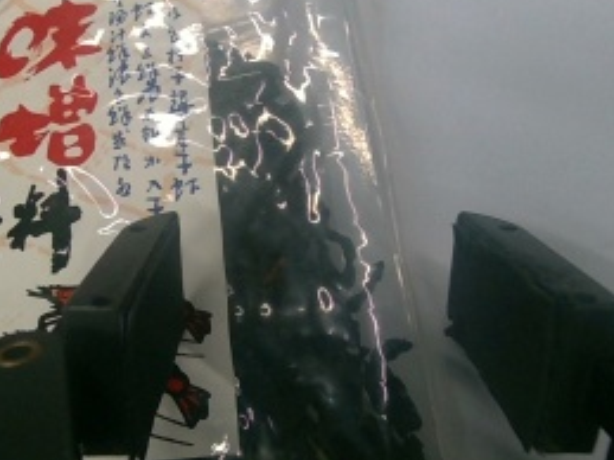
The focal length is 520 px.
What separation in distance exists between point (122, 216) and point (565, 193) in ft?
0.321

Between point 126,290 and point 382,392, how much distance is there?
5.3 centimetres

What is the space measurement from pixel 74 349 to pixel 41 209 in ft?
0.202

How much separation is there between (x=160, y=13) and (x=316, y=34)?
40 mm

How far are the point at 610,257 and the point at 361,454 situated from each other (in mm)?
67

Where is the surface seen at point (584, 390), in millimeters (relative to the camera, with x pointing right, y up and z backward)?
(36, -21, -70)

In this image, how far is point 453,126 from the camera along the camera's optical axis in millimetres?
128

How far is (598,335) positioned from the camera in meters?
0.068

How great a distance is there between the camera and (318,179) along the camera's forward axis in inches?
4.28

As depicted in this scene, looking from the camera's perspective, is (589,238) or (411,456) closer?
(411,456)

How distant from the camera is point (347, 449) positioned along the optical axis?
93 millimetres

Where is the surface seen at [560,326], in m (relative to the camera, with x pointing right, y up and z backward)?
(0.032, -0.012, -0.068)

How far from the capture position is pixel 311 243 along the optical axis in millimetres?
104

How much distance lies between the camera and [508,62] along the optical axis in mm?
129

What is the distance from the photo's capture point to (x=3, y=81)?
0.410 feet

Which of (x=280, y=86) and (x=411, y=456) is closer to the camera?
(x=411, y=456)

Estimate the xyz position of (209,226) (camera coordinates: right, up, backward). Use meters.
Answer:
(-0.020, 0.001, -0.106)

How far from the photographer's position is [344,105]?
114 mm

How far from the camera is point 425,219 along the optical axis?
0.123 m
